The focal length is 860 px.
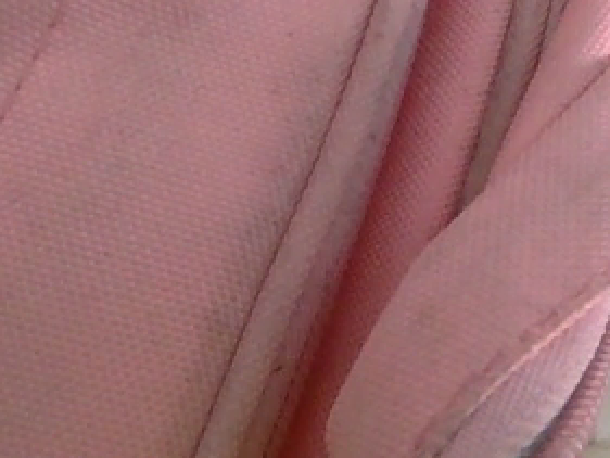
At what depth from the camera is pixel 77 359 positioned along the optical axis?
0.094m

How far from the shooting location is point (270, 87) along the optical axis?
9.8 cm

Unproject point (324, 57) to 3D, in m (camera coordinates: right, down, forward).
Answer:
(0.002, -0.020, 0.098)

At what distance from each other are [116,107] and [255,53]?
0.017 meters

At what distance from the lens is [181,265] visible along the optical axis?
0.312 ft

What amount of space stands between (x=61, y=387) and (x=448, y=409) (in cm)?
4.7

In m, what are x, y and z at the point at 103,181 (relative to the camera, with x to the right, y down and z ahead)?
(-0.022, -0.005, 0.095)

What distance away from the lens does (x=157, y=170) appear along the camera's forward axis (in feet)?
0.313

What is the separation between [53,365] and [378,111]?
4.5 cm

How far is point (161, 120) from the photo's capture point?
0.096 meters

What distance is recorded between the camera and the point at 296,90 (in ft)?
0.320

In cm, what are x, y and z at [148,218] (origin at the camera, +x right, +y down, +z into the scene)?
(-1.7, -0.1, 9.5)

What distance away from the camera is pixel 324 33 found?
0.323ft

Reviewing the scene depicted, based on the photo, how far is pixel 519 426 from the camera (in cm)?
6.2

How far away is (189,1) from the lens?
0.098 m
